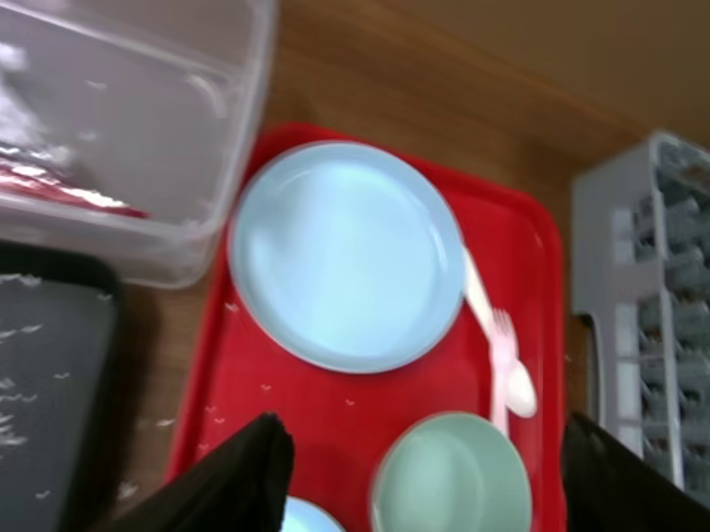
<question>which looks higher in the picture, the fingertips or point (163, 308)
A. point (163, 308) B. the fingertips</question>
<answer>A</answer>
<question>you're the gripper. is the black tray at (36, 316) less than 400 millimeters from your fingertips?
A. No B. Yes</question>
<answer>B</answer>
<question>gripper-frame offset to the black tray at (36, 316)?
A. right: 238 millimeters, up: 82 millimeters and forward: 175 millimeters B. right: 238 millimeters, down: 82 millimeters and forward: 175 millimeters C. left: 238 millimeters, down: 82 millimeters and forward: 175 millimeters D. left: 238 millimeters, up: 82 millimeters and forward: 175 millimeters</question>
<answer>C</answer>
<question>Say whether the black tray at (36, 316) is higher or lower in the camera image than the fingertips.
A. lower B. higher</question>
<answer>B</answer>
